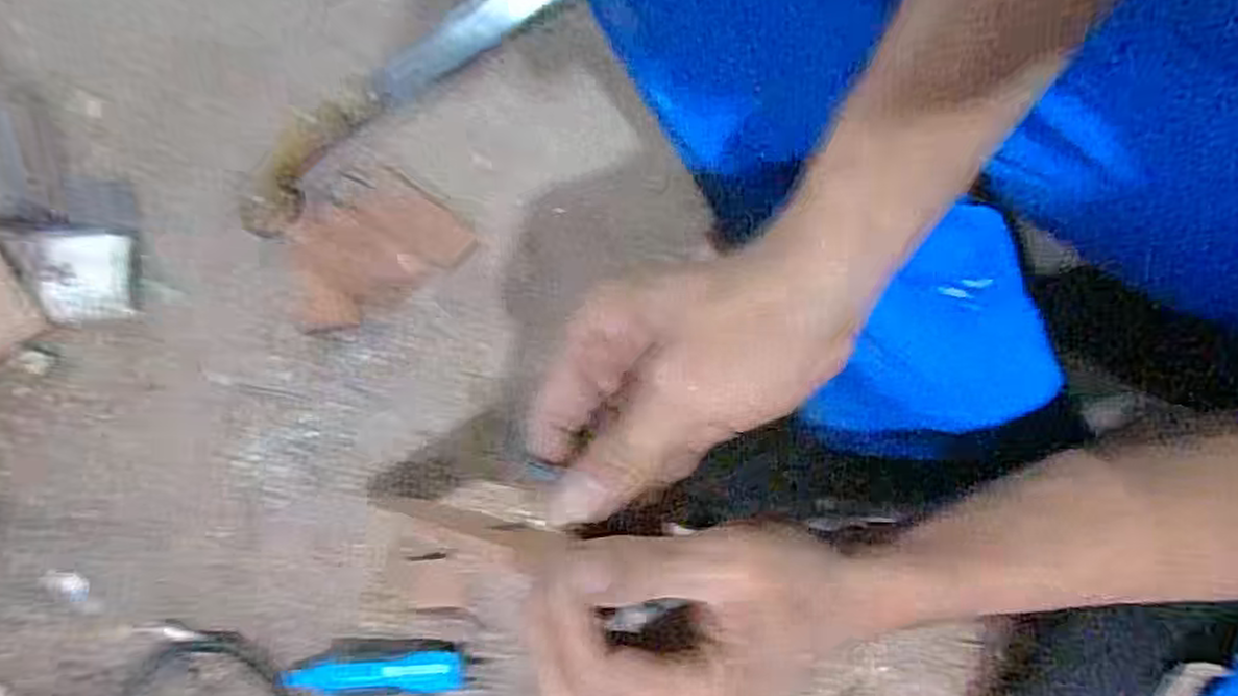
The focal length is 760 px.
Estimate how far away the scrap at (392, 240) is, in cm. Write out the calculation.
Edges: (299, 325), (464, 221)
Physical span ≈ 12.7 cm
Span in pixels = √((464 − 299)² + (325 − 221)²) = 195 px
Depth = focal length × physical span / span in pixels = 760 × 12.7 / 195 = 49.5 cm
